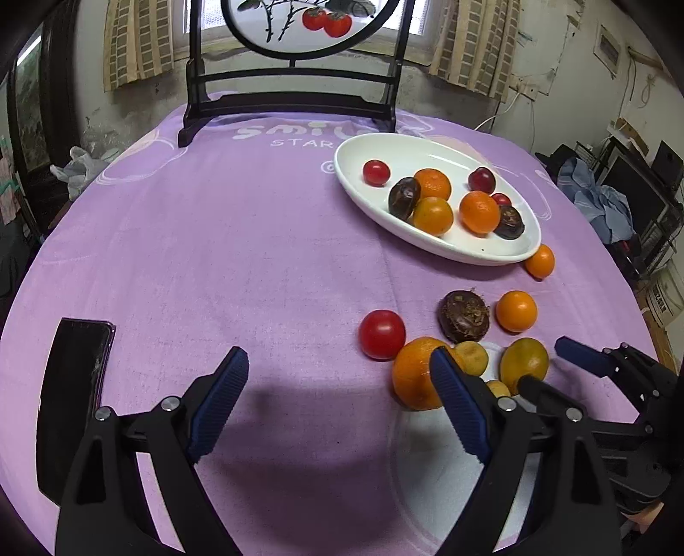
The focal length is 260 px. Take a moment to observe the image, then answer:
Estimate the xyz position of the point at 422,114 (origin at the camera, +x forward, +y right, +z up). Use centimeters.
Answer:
(91.6, 36.0, 71.1)

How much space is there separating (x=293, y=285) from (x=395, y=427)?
119 mm

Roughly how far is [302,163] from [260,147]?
75 mm

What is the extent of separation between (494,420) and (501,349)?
135 millimetres

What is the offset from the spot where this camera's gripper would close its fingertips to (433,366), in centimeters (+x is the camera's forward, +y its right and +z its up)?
(-2.1, 4.3, -0.4)

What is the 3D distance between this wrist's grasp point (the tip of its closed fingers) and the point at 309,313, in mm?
50

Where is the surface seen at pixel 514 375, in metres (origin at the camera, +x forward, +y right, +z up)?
(0.141, 0.119, -0.063)

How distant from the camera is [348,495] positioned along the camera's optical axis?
108mm

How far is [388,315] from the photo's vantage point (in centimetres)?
15.5

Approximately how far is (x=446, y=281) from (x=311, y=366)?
0.133 m

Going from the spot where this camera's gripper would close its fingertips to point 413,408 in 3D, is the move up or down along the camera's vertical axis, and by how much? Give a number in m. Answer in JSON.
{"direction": "down", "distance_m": 0.037}

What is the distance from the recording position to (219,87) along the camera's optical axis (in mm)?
763

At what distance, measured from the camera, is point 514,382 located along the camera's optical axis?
0.458ft

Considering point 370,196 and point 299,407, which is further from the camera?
point 370,196

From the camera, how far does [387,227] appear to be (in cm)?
21.1

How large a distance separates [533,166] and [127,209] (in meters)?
0.745

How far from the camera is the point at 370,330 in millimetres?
149

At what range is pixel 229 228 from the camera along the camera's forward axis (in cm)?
21.5

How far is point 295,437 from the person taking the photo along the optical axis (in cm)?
12.6

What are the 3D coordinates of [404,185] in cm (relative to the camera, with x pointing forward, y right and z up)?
(21.2, 5.8, 8.3)

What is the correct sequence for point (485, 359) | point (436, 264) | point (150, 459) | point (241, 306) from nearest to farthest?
point (150, 459), point (485, 359), point (241, 306), point (436, 264)

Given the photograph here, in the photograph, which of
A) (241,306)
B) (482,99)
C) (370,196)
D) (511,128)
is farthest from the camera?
(511,128)

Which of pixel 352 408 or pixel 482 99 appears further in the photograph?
pixel 482 99

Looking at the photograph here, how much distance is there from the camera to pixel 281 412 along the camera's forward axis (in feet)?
0.439

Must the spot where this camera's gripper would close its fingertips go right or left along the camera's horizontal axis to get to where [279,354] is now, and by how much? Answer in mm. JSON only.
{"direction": "left", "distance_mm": 36}

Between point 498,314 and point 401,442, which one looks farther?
point 498,314

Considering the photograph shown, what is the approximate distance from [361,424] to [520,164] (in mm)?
581
